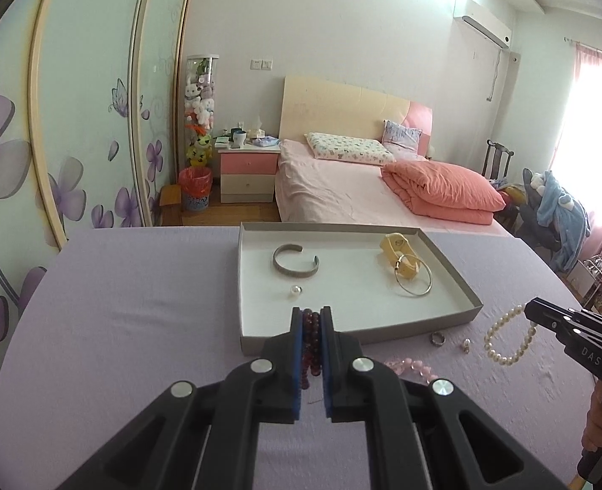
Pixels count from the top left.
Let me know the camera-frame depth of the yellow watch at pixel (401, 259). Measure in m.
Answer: 0.381
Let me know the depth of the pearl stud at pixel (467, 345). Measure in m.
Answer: 0.275
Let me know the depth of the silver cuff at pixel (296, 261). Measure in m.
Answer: 0.383
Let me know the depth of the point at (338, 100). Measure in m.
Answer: 1.964
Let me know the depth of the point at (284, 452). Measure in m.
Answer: 0.171
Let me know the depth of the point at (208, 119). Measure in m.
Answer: 1.765
